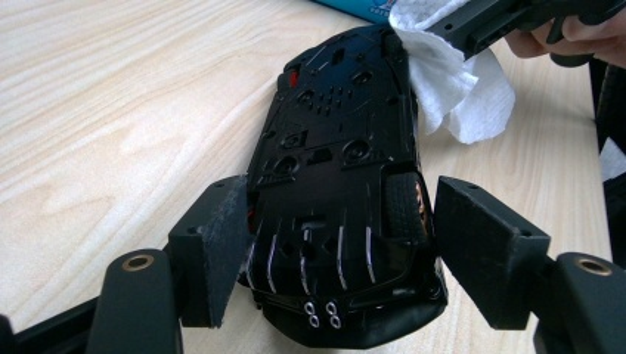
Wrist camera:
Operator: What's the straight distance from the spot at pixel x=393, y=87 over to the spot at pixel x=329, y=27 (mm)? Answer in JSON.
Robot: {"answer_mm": 154}
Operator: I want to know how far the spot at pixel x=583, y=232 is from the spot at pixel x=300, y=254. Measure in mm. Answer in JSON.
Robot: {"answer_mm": 200}
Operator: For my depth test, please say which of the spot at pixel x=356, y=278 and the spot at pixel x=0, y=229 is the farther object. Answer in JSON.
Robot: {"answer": "spot at pixel x=0, y=229"}
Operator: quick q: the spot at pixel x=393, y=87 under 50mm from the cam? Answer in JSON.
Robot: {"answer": false}
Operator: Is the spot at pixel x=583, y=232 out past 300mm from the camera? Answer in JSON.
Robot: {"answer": false}
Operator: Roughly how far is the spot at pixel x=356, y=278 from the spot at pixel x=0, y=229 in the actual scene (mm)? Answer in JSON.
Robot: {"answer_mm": 127}
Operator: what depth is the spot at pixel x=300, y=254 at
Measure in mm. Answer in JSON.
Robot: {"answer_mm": 88}
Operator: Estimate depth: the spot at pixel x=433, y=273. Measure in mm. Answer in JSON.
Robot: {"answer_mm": 83}
